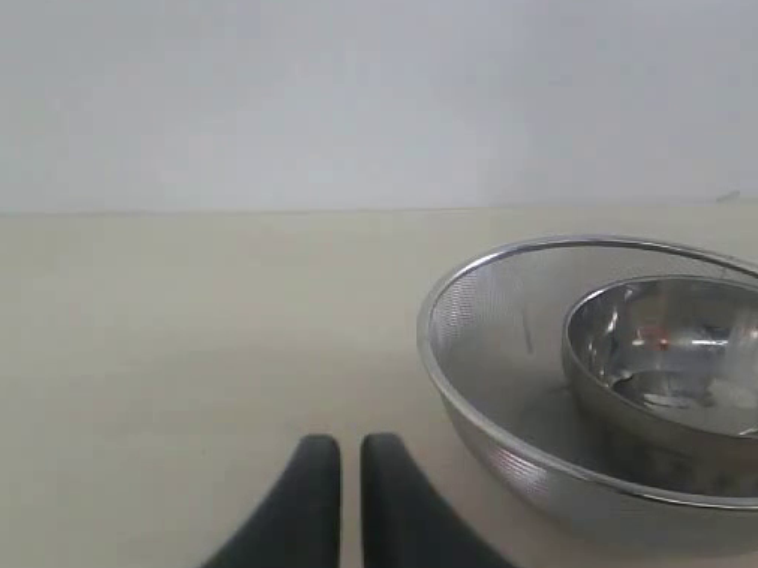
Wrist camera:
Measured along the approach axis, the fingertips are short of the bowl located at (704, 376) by 9.6 in.
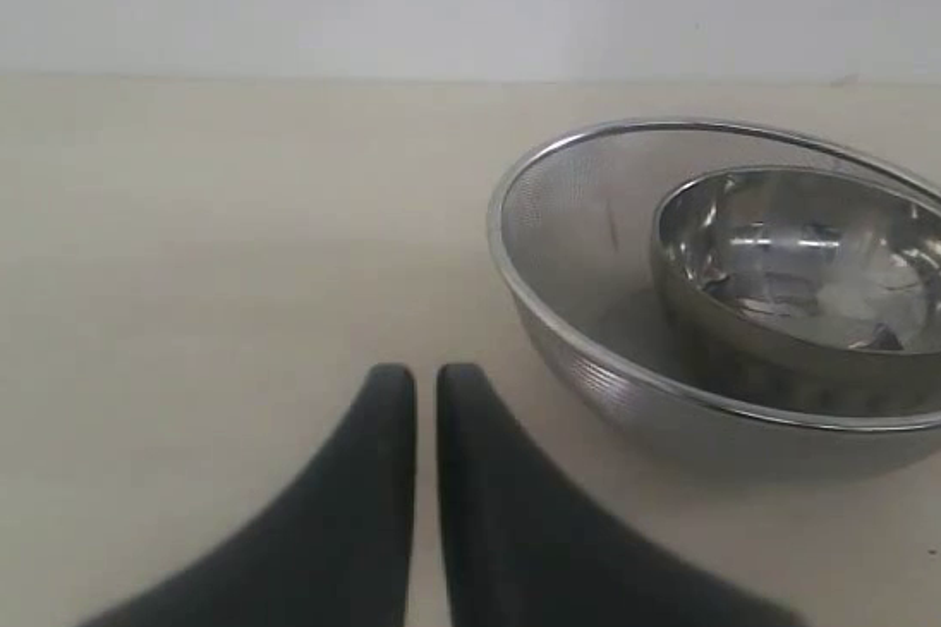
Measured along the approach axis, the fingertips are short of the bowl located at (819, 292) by 8.6 in.
